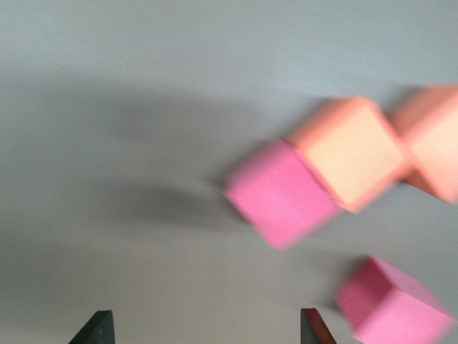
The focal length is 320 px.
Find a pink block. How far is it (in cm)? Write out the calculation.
Location: (273, 189)
Edges: (249, 222), (310, 172)
Size in pixels = √((310 − 249)² + (222 − 172)²) = 79 px
Real size ≈ 5.9 cm
Depth = focal length × real size ÷ size in pixels = 320 × 5.9 ÷ 79 = 23.9 cm
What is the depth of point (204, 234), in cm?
31.3
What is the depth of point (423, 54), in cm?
25.8
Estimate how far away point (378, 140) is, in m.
0.224
